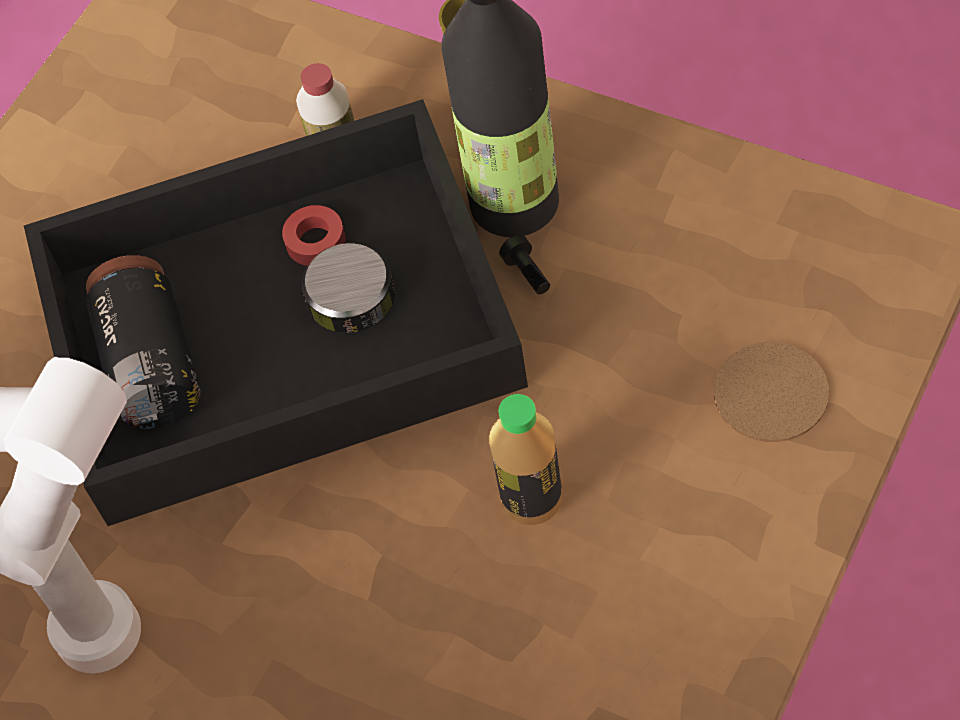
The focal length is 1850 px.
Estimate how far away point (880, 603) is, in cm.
246.6
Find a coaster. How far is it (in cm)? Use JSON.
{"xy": [771, 391], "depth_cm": 165.9}
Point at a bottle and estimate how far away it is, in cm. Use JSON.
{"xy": [525, 462], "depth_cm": 152.5}
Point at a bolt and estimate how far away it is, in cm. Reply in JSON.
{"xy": [521, 258], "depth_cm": 174.0}
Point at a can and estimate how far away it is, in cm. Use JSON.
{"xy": [348, 287], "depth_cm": 172.4}
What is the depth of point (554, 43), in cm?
303.5
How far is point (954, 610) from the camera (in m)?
2.450
